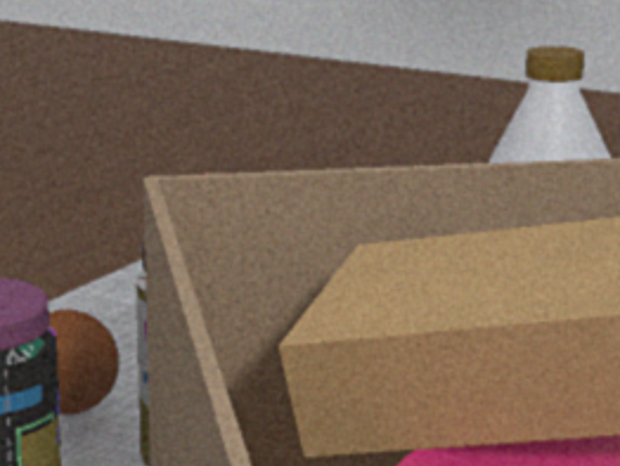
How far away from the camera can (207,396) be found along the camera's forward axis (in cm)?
68.2

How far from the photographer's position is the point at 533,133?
1.074 m

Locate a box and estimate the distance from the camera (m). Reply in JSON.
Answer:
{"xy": [509, 337], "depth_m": 0.760}

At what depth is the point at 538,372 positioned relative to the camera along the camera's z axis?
76.2 centimetres

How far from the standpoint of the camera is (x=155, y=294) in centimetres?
89.4

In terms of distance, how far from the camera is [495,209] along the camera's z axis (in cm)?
95.7

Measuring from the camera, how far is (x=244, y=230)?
94.2cm

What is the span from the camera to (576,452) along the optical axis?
80.0 cm

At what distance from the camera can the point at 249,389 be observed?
0.964 m
